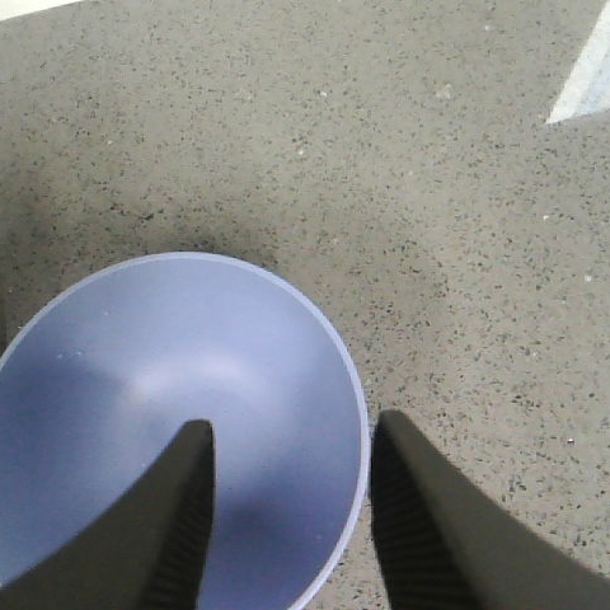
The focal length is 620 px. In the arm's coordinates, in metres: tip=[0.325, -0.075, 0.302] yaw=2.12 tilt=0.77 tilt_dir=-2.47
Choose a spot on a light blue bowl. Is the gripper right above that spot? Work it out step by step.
Light blue bowl: pixel (160, 342)
Where the gripper would land: (339, 508)
Error right in the image ≈ -0.082 m
Error up in the image ≈ 0.080 m
Image right, in the arm's axes = (cos(yaw), sin(yaw)) = (cos(2.12), sin(2.12)) = (-0.522, 0.853)
Image up, in the arm's axes = (-sin(yaw), cos(yaw)) = (-0.853, -0.522)
Move = error right * image right + error up * image up = -0.082 * (-0.522, 0.853) + 0.080 * (-0.853, -0.522) = (-0.025, -0.112) m
Target = tip + move = (0.325, -0.075) + (-0.025, -0.112) = (0.300, -0.187) m
Distance to move = sqrt((-0.025)^2 + (-0.112)^2) = 0.115 m
Lined up (within 0.02 m)? 0.115 >= 0.02, so no
